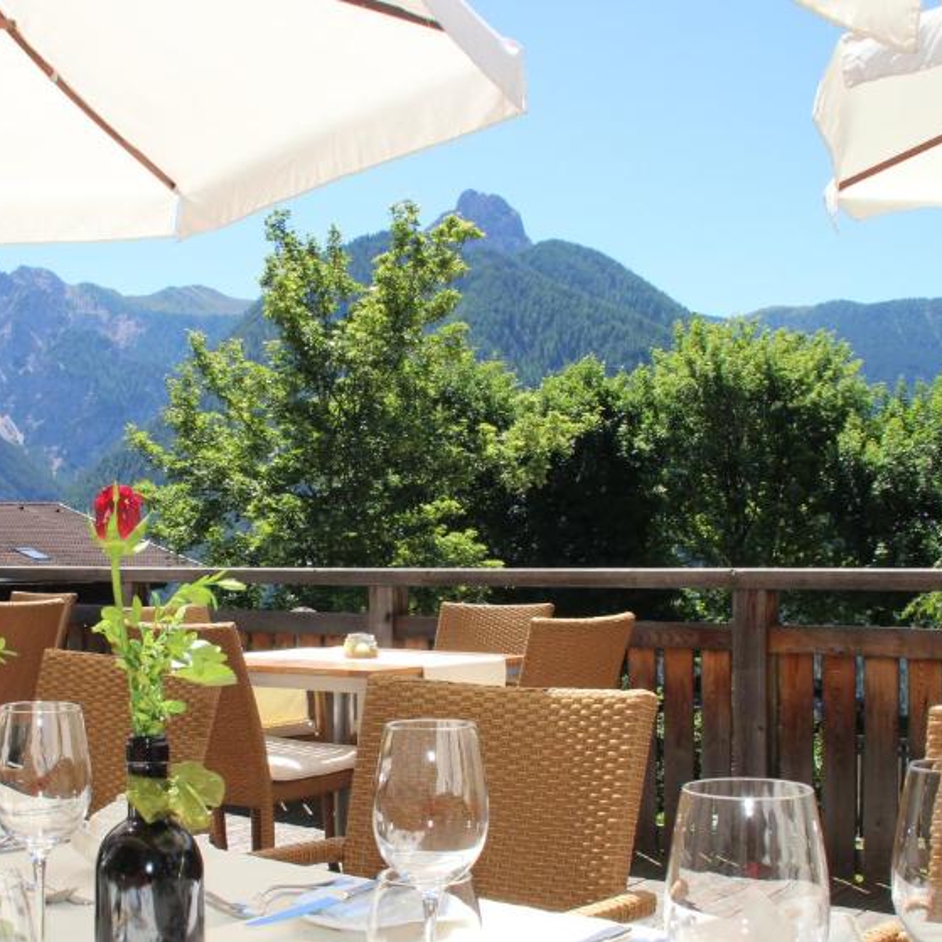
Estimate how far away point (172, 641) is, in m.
1.168
